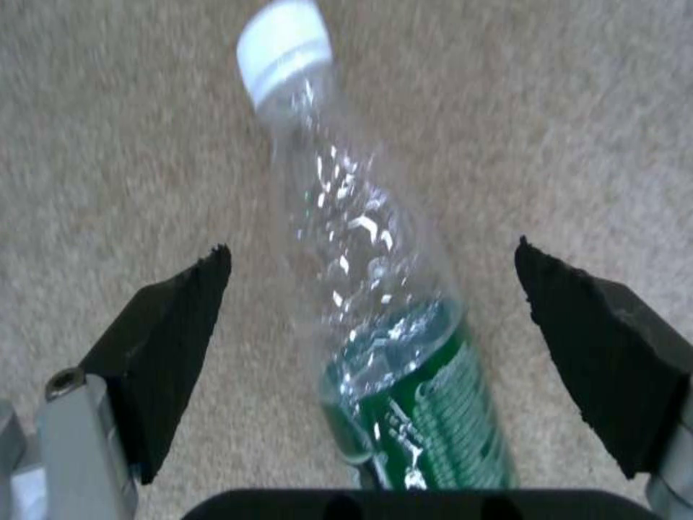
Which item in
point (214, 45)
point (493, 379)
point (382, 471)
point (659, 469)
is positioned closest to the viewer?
point (659, 469)

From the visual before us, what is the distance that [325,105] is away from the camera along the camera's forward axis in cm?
13.8

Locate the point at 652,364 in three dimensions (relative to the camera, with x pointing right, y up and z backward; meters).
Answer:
(0.064, -0.017, -0.074)

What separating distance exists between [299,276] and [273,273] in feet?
0.038

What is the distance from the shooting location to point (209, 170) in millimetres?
148

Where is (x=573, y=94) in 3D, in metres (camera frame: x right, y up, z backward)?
(0.103, 0.056, -0.159)

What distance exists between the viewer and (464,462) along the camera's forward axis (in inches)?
4.38

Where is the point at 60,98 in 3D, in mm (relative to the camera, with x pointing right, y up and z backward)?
(-114, 48, -138)

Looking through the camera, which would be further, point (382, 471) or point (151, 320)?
point (382, 471)

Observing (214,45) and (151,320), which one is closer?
(151,320)

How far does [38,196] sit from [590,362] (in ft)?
0.654

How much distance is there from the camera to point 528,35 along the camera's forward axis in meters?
0.154

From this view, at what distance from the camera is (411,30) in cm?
14.9

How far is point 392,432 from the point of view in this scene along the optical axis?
4.33 inches

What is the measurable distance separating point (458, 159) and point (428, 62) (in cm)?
3.4

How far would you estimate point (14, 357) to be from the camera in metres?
0.149

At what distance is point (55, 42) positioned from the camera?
0.136 meters

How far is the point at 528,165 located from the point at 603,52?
0.164ft

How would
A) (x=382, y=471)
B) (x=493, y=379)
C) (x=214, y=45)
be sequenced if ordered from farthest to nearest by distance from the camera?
(x=493, y=379) → (x=214, y=45) → (x=382, y=471)

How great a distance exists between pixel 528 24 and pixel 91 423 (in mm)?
184

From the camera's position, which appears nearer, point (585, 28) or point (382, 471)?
point (382, 471)

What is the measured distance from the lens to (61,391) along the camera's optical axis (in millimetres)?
66

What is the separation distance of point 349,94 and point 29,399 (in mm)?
170
